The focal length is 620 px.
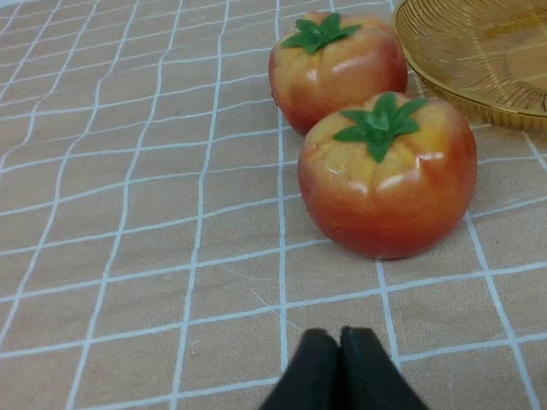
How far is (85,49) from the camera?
0.583m

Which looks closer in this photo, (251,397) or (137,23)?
(251,397)

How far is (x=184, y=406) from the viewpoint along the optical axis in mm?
257

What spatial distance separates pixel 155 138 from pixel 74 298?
0.143 meters

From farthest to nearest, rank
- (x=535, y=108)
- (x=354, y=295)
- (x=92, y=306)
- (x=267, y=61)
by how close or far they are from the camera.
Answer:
(x=267, y=61) → (x=535, y=108) → (x=92, y=306) → (x=354, y=295)

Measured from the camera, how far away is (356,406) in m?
0.086

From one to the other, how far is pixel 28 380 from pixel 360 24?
25.2cm

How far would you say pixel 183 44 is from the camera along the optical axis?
0.545m

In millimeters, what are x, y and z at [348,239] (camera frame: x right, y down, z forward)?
(34, 16, 279)

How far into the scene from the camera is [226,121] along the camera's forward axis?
428 mm

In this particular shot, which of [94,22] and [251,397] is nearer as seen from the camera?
[251,397]

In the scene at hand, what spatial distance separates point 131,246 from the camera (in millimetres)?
347

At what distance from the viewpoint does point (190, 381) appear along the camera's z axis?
267 millimetres

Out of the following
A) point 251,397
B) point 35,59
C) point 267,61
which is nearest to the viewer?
point 251,397

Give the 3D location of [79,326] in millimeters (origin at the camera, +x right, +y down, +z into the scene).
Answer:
(-93, 59, 308)

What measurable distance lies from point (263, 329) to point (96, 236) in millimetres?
131

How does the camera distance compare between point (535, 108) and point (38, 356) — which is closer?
point (38, 356)

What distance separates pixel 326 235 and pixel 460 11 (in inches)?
8.98

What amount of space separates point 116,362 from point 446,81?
26.1 centimetres

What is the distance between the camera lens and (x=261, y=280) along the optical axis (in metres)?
0.303

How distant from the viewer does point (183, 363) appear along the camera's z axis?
0.275 meters

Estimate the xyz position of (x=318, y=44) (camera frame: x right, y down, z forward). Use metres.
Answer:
(0.025, -0.089, 0.345)

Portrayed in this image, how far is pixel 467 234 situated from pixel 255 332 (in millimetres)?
112
